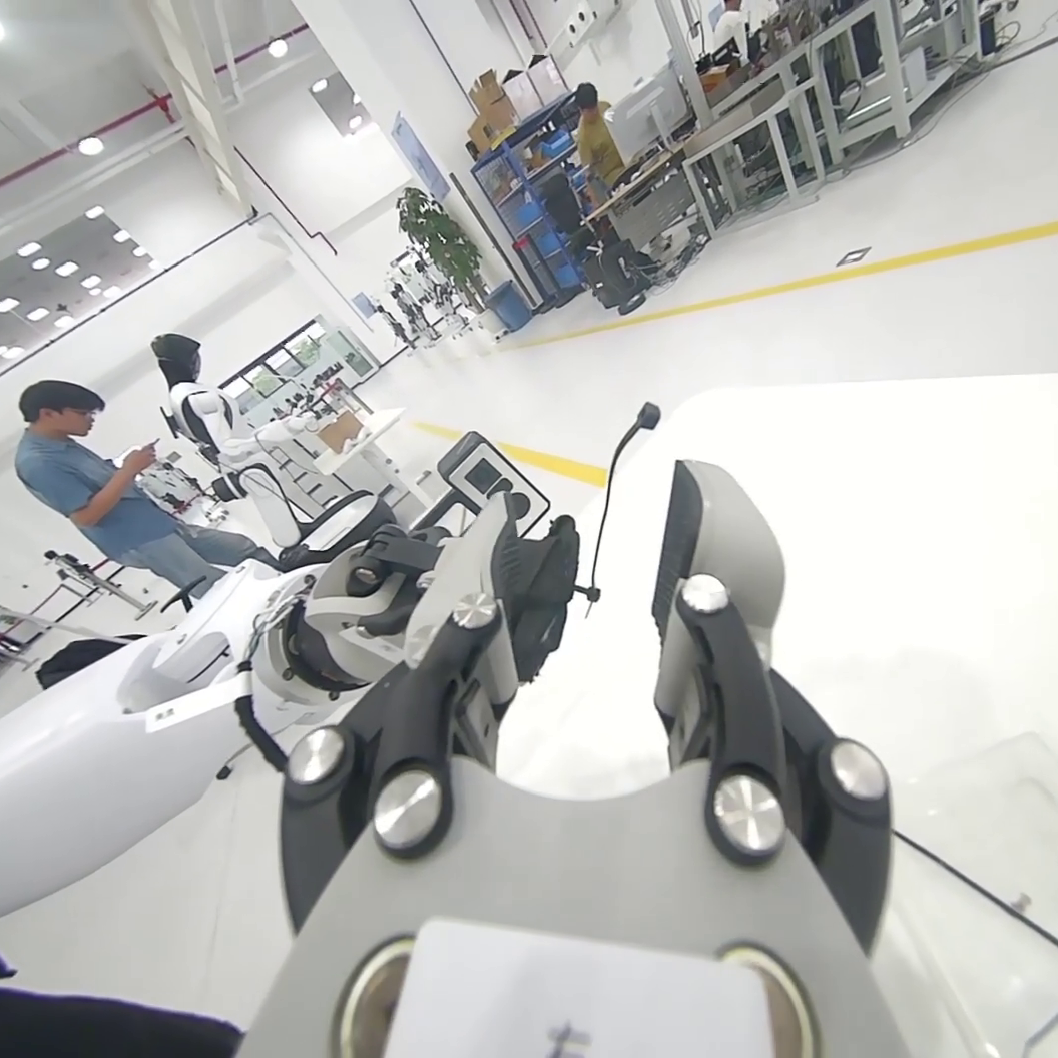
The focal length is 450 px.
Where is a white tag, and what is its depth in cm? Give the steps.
Location: (484, 990)
Edge pixels: (404, 988), (763, 988)
Size in pixels = 763 - 404 = 359 px
Actual size: about 3.5 cm
Distance = focal length * actual size / size in pixels = 450 * 3.5 / 359 = 4.4 cm
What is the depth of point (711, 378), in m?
2.156
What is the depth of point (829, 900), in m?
0.050
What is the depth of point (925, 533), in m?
0.336
